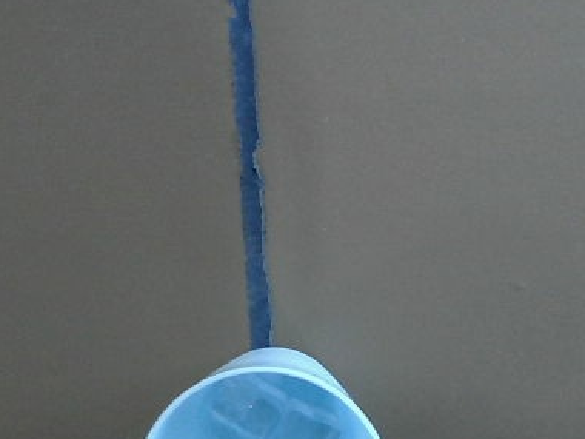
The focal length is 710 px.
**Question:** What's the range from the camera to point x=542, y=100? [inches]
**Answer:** ~11 in

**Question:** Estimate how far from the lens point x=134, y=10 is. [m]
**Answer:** ~0.29 m

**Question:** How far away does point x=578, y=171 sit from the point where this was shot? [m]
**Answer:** ~0.29 m

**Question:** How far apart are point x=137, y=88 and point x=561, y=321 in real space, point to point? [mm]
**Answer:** ~198 mm

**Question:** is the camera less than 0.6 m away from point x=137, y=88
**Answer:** yes

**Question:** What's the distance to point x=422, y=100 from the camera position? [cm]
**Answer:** ~29 cm

